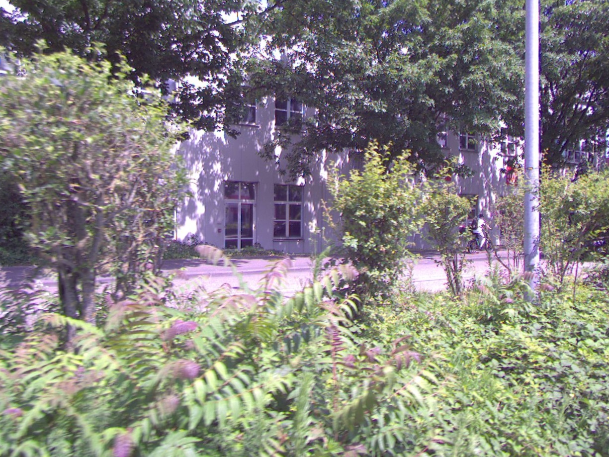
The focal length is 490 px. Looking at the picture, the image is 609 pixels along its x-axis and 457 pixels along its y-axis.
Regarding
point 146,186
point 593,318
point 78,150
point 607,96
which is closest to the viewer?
point 78,150

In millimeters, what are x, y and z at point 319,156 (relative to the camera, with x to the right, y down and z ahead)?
(886, -4093, 28821)

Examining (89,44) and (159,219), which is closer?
(89,44)

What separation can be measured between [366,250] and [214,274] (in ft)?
30.3

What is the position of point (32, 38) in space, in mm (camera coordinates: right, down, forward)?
(-1462, -980, 2531)

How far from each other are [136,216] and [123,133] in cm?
91

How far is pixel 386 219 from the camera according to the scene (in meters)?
4.08

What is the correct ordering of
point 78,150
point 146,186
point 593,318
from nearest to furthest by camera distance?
point 78,150 → point 146,186 → point 593,318

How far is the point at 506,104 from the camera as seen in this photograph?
67.5 feet

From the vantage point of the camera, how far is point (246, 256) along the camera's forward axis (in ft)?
53.5

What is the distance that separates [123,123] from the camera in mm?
2648

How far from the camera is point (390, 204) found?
404 cm

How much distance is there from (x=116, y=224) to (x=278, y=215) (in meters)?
24.6

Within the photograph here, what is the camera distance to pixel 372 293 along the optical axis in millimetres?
4380

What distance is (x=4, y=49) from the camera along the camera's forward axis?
2.55 metres

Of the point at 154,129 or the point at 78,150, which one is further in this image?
the point at 154,129

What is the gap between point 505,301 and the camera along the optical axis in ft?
15.2

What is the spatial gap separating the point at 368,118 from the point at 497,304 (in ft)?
42.6

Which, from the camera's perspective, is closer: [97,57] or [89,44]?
[89,44]

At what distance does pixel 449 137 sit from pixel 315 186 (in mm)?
11887

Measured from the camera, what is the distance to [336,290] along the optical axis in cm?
435

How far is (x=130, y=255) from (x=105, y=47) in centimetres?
143

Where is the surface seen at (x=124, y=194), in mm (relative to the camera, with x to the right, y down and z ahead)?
(-1260, -230, 3361)
